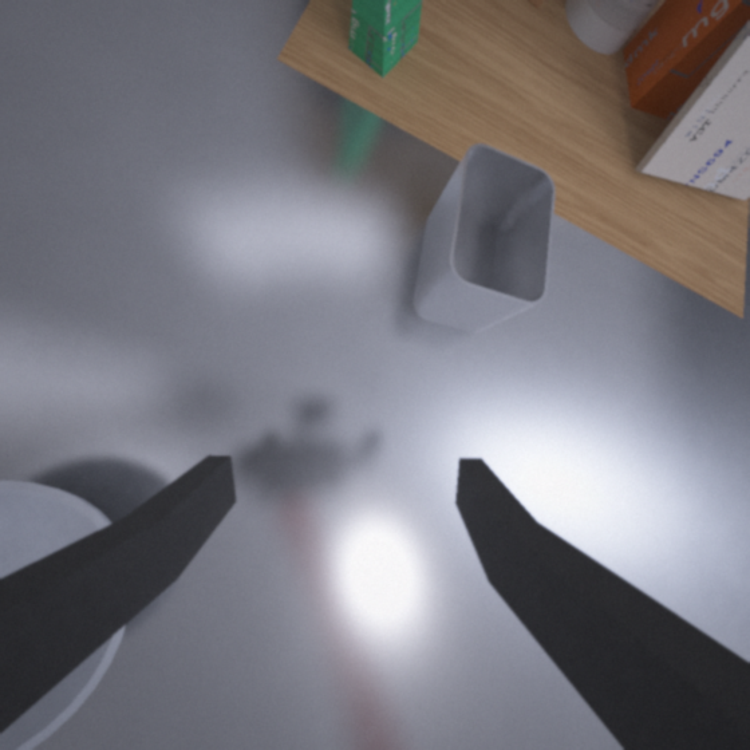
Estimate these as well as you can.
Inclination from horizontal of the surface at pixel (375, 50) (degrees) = 90
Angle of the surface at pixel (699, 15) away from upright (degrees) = 0
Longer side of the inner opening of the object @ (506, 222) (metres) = 0.076
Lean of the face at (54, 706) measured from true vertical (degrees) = 30
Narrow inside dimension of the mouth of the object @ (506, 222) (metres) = 0.051
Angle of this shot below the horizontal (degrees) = 75
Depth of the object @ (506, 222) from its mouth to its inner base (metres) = 0.046
